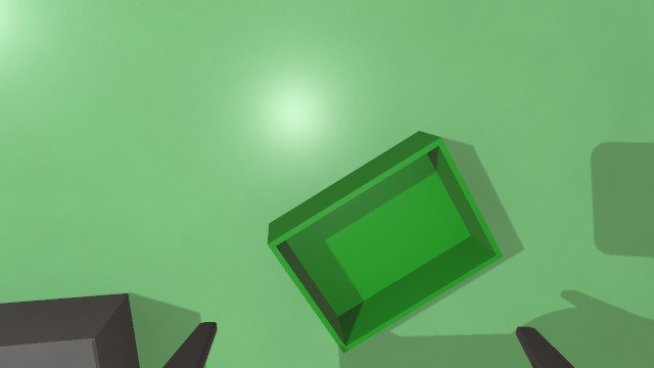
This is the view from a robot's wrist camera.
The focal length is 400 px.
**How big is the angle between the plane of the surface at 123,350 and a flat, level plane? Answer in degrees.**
90

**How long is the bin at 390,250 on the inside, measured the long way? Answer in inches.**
2.7

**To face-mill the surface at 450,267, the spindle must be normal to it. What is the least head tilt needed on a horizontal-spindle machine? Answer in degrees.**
0

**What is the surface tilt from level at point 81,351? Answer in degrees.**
0

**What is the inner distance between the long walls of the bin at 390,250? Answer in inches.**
2.0

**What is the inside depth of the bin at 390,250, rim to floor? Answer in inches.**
0.8

